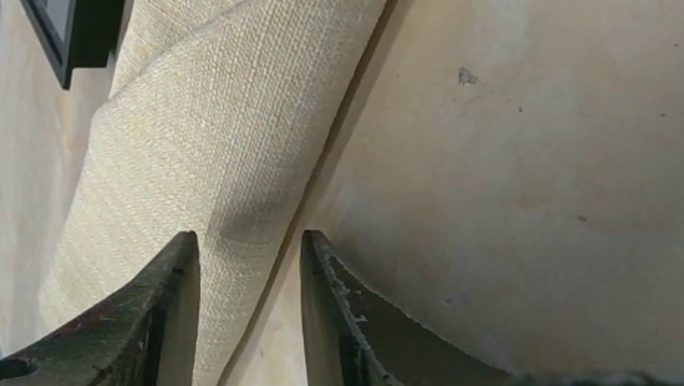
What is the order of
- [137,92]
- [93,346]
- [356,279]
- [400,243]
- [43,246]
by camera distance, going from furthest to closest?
[43,246]
[137,92]
[400,243]
[356,279]
[93,346]

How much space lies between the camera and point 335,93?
0.138 meters

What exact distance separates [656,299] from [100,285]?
0.161m

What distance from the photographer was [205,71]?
141mm

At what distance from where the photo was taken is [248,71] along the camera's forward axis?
0.134 metres

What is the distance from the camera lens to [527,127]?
109 millimetres

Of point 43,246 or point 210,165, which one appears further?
point 43,246

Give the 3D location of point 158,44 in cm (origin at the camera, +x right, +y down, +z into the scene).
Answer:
(-5.5, -4.5, 18.5)

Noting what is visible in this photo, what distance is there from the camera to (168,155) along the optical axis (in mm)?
158

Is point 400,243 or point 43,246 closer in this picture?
point 400,243

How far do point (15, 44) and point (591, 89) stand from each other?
43.5cm

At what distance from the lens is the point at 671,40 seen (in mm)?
91

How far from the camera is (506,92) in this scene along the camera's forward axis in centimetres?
11.2

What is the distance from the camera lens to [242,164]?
0.474 ft

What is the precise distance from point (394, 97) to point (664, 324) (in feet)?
0.208

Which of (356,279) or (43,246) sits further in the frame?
(43,246)

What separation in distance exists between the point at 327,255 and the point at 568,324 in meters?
0.044

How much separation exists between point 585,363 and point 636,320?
0.037 feet

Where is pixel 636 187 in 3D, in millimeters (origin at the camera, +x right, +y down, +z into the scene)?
(41, -1, 96)

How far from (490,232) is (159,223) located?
0.301 feet

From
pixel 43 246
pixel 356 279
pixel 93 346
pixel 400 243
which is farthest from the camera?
pixel 43 246

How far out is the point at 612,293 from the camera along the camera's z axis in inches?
3.93

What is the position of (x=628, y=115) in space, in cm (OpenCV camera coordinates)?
(4.1, -1.1, 9.6)
